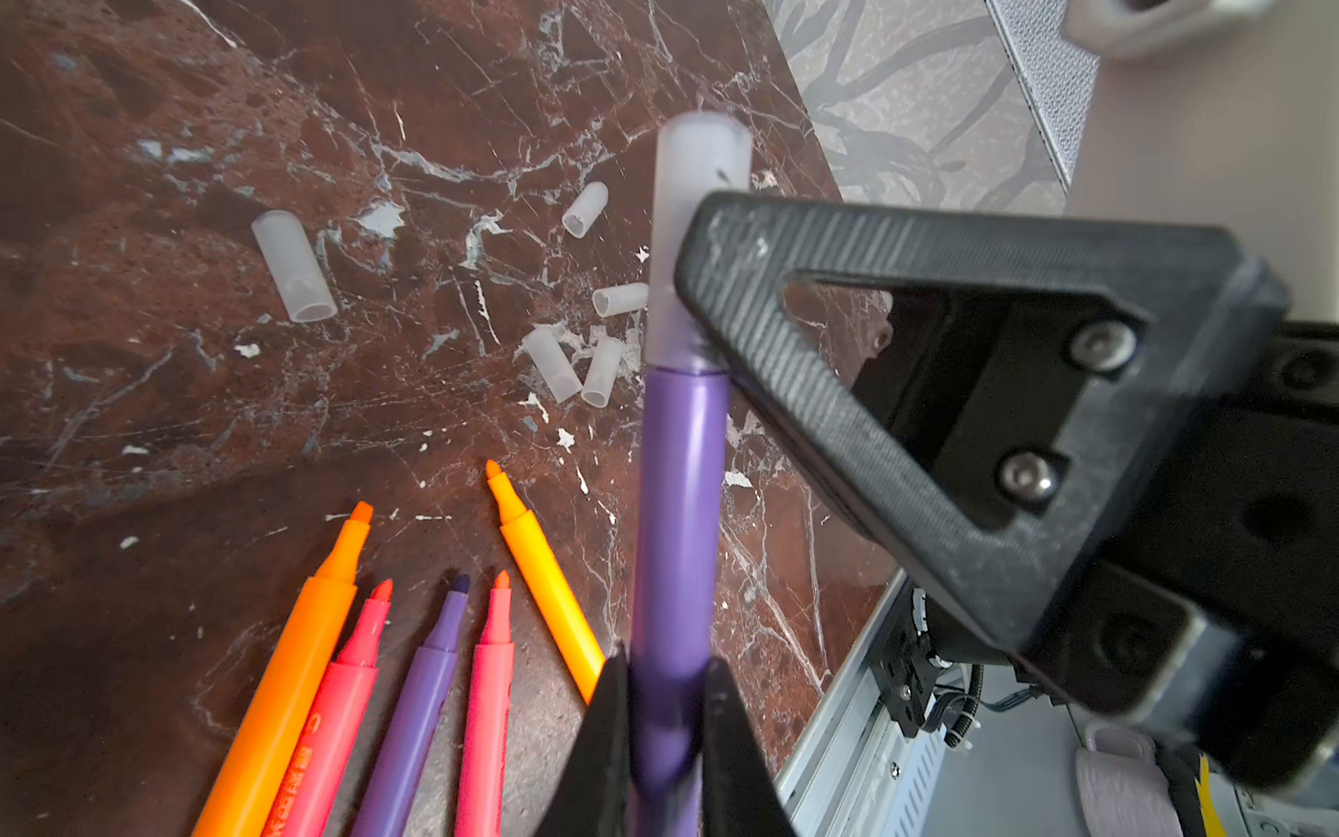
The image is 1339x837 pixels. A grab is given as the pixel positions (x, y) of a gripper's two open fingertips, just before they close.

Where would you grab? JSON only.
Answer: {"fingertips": [[523, 385], [571, 354]]}

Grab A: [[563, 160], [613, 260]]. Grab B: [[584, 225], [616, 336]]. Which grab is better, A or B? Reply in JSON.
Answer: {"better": "A", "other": "finger_hits_object"}

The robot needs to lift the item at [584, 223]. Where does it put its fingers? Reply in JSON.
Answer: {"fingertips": [[568, 160], [603, 267]]}

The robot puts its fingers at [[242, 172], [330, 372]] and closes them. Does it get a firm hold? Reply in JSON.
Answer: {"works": true}

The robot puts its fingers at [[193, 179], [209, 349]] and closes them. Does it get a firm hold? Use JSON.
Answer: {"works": false, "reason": "misses"}

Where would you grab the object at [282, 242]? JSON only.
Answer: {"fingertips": [[230, 278], [345, 266]]}

